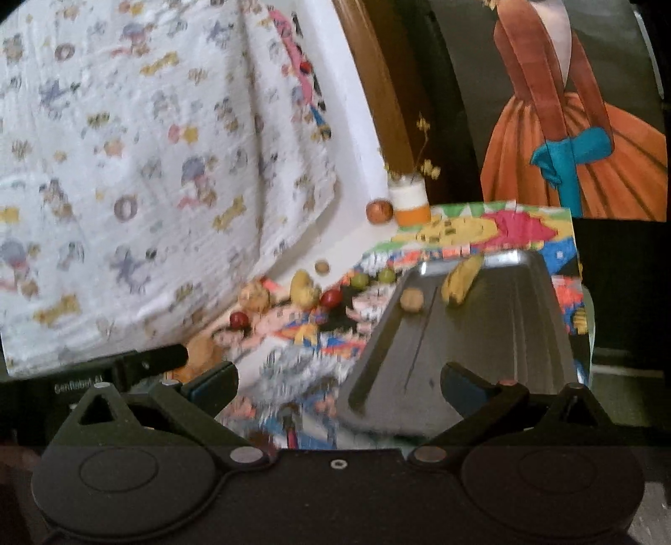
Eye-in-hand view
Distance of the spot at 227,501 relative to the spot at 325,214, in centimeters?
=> They're about 66.9 centimeters apart.
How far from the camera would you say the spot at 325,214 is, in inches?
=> I'd estimate 26.7 inches.
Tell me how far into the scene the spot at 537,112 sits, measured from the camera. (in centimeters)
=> Estimated at 59.3 centimeters.
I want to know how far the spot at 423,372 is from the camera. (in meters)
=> Roughly 0.280 meters.
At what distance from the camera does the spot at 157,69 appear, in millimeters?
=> 333 millimeters or so.
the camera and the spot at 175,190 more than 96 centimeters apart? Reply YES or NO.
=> NO.
